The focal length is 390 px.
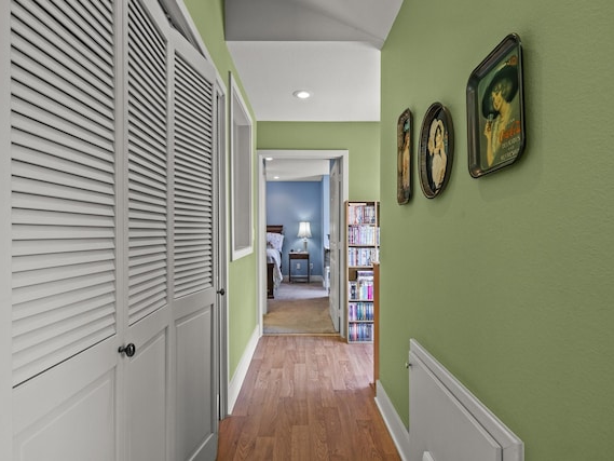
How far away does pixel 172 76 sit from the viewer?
150cm

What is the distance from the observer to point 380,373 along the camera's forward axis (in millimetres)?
2718

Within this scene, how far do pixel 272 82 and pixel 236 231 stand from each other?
137 centimetres

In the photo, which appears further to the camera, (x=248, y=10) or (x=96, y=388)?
(x=248, y=10)

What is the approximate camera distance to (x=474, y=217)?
50.2 inches

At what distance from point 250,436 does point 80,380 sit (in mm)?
1614

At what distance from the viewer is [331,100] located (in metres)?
3.70

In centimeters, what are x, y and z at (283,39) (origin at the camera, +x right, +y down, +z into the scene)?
(-15, -123, 250)

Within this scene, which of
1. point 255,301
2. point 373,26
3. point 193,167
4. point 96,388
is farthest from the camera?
point 255,301

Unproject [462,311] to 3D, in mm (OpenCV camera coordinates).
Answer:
(536, 280, 1359)

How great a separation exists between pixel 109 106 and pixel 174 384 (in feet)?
3.48

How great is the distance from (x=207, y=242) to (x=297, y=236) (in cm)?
687

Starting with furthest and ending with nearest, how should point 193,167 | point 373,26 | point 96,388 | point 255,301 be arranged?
point 255,301
point 373,26
point 193,167
point 96,388

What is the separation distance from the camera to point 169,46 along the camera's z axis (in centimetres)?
147

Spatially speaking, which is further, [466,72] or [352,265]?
[352,265]

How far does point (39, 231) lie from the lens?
2.47ft

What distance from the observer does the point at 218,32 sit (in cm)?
231

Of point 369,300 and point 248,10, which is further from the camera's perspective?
point 369,300

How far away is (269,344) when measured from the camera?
3989 mm

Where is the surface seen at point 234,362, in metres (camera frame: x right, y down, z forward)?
(-0.53, 0.96, 2.81)

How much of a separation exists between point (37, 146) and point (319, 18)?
7.25 ft

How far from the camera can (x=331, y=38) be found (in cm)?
252

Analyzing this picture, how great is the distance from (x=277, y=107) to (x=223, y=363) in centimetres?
255
